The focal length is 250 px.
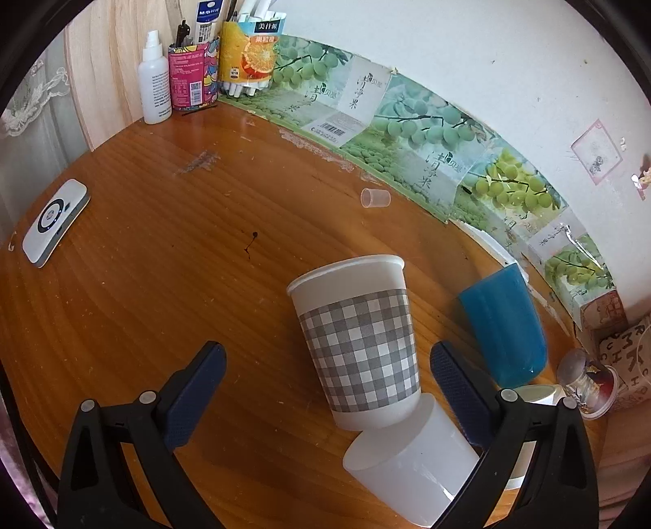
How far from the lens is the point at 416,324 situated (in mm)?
190

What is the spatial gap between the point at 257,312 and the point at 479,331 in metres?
0.18

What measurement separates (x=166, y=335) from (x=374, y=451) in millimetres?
144

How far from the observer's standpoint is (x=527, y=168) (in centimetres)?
23.1

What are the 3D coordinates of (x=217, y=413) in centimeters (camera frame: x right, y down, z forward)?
(-6.7, 8.7, 12.6)

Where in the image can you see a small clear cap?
(374, 198)

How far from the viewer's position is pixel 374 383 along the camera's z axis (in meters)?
0.11

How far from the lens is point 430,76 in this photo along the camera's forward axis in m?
0.22

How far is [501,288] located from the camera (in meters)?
0.16

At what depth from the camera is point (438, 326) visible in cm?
19.5

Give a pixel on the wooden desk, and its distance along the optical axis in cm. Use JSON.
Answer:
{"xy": [143, 244], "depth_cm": 16.0}

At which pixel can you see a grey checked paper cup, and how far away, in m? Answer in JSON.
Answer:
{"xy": [360, 338], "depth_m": 0.111}

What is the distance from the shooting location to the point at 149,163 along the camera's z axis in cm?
19.8

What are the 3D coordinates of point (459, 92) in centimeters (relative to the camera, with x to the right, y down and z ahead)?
(16.4, -22.2, 21.6)

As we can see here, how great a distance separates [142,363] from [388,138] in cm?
37.8

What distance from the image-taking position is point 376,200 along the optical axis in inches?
8.92

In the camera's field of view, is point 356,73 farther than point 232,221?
Yes

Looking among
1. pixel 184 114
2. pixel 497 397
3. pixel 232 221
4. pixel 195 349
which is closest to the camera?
pixel 497 397

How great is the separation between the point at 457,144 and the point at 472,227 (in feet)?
0.38

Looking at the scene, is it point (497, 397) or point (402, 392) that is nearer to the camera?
point (497, 397)

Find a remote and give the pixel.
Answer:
[55,222]
